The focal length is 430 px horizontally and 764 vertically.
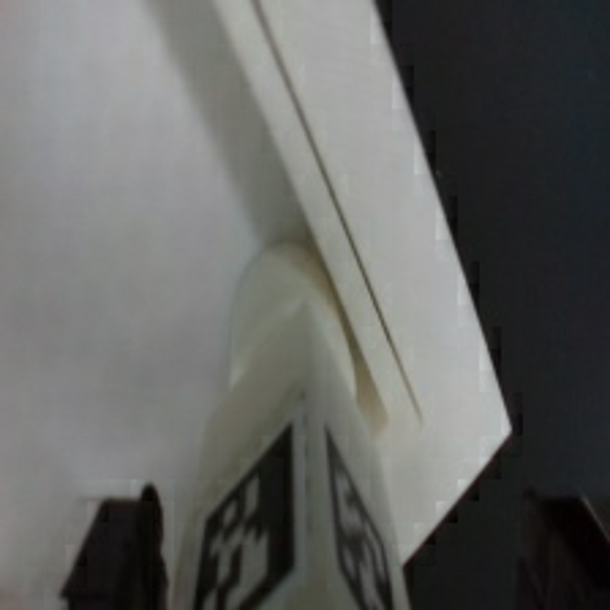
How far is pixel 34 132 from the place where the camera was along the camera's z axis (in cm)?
11.5

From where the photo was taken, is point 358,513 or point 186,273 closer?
point 358,513

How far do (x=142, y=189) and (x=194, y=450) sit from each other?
50 millimetres

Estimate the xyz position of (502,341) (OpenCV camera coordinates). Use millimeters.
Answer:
(68, 8, 152)

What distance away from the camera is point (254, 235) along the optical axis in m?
0.129

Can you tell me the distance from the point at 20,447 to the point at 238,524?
0.098 meters

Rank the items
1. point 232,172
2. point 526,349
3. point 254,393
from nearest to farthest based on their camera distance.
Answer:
point 254,393 → point 232,172 → point 526,349

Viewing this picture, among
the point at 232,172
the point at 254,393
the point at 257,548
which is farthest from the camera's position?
the point at 232,172

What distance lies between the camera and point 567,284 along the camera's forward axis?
15.1 centimetres

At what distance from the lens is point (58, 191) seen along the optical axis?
0.119 meters

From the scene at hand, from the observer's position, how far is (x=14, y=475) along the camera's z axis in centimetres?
13.4

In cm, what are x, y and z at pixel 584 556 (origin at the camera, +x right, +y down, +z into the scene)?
(4.6, 2.4, 7.3)

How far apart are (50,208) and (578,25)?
6.25 inches

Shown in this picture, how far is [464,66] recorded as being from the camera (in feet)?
0.426

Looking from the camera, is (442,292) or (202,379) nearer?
(442,292)

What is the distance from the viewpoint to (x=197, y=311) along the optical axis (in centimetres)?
13.2

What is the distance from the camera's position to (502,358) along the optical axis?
15.3 cm

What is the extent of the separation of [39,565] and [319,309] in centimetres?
10.8

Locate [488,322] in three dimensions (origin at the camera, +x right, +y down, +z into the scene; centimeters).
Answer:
(6.2, 0.4, 14.9)

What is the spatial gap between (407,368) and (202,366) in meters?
0.063

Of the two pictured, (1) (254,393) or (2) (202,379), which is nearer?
(1) (254,393)

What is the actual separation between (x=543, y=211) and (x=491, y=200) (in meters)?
0.019

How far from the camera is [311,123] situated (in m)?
0.098
